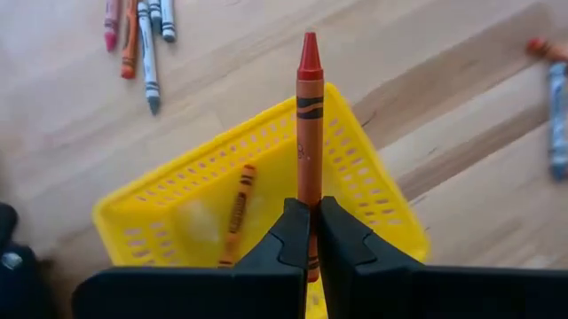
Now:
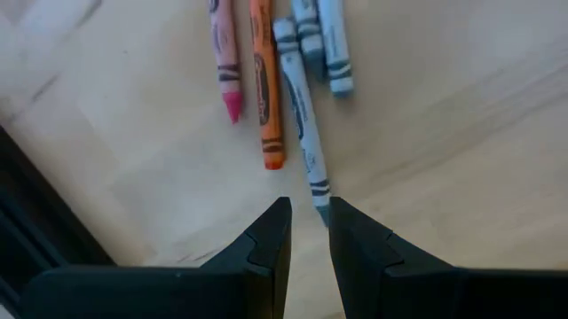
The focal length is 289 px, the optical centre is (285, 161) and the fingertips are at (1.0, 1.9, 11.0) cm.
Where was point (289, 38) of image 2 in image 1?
[144, 10]
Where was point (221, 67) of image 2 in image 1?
[107, 20]
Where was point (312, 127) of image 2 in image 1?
[151, 52]
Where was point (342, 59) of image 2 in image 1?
[168, 21]
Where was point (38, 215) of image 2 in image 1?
out of view
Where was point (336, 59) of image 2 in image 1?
[166, 21]
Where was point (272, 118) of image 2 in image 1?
[129, 46]
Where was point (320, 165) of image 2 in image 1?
[152, 72]
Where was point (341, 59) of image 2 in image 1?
[168, 21]
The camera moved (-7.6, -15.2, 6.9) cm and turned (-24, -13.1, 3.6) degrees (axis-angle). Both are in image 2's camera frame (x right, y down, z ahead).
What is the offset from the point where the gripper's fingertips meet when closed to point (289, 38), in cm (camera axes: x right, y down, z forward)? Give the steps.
Match in image 1: (144, 10)
Lens distortion: small
With the camera's turn undone = (144, 10) rotated by (24, 13.1, -3.6) degrees = (167, -159)
Parallax in y = -159 − 38 = -197 px
Pixels from centre = -159 − 161 = -320 px
Depth = (focal length × move down − pixels from centre × move ahead) ÷ parallax = (289 × (-15.2) − (-320) × 6.9) ÷ (-197) = (-4392.8 − (-2208)) ÷ (-197) = -2184.8 ÷ (-197) = 11.1 cm
Right of the camera = (x − centre x) × depth ÷ focal length = (289 − 285) × 11.1 ÷ 289 = 0.2 cm
Down from the camera = (y − centre y) × depth ÷ focal length = (38 − 161) × 11.1 ÷ 289 = -4.7 cm
From the fingertips = (right, down, depth) − fingertips = (0.2, -4.7, 11.1) − (1.0, 1.9, 11.0) = (-0.8, -6.6, 0.1) cm
Between the fingers? no
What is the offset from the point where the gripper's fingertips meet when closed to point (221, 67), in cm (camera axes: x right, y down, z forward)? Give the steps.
Match in image 1: (107, 20)
Lens distortion: small
With the camera's turn undone = (107, 20) rotated by (24, 13.1, -3.6) degrees = (132, -131)
Parallax in y = -131 − 67 = -198 px
Pixels from centre = -131 − 161 = -292 px
Depth = (focal length × move down − pixels from centre × move ahead) ÷ parallax = (289 × (-15.2) − (-292) × 6.9) ÷ (-198) = (-4392.8 − (-2014.8)) ÷ (-198) = -2378 ÷ (-198) = 12.0 cm
Right of the camera = (x − centre x) × depth ÷ focal length = (221 − 285) × 12.0 ÷ 289 = -2.7 cm
Down from the camera = (y − centre y) × depth ÷ focal length = (67 − 161) × 12.0 ÷ 289 = -3.9 cm
From the fingertips = (right, down, depth) − fingertips = (-2.7, -3.9, 12.0) − (1.0, 1.9, 11.0) = (-3.7, -5.8, 1.0) cm
Between the fingers? no
